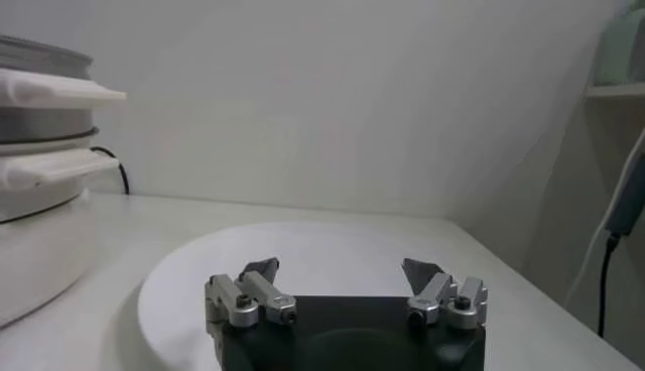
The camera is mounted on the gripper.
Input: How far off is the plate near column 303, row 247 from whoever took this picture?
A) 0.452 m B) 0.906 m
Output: A)
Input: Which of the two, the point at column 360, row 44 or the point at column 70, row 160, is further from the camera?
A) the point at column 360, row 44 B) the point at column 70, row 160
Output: A)
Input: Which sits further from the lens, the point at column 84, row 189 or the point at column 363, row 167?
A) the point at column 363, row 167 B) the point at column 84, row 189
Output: A)
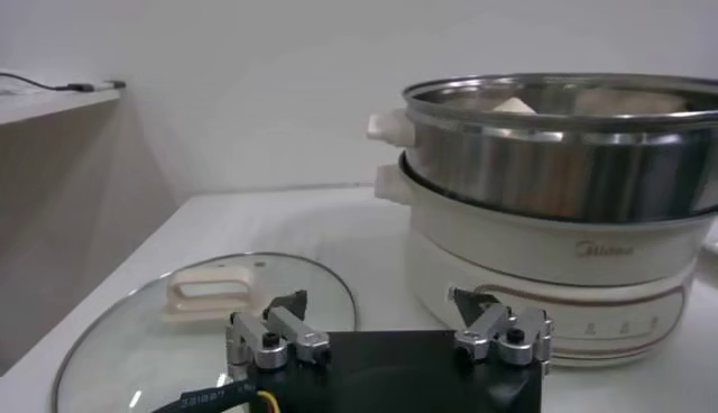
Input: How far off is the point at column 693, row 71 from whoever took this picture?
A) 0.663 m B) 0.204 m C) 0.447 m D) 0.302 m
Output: A)
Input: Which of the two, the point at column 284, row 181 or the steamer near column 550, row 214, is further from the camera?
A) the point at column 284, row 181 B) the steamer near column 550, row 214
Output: A)
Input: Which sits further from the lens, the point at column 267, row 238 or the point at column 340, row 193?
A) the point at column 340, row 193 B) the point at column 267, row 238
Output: A)
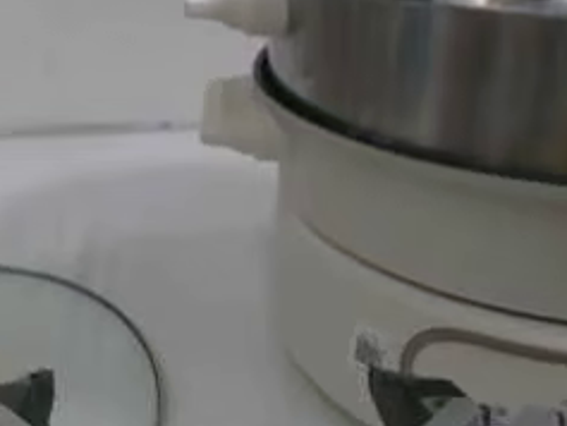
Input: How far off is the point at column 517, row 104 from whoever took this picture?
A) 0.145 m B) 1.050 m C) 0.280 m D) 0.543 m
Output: C)
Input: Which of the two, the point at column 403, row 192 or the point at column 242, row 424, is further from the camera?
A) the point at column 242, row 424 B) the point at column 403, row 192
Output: A)
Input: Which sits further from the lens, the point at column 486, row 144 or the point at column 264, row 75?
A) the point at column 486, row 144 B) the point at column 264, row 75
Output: B)
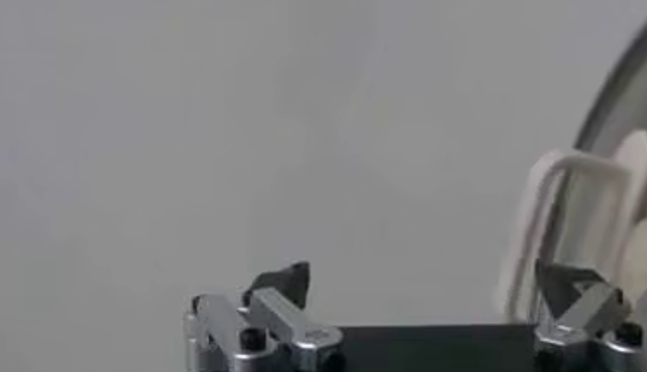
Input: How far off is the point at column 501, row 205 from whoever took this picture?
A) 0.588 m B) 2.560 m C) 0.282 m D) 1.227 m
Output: A)
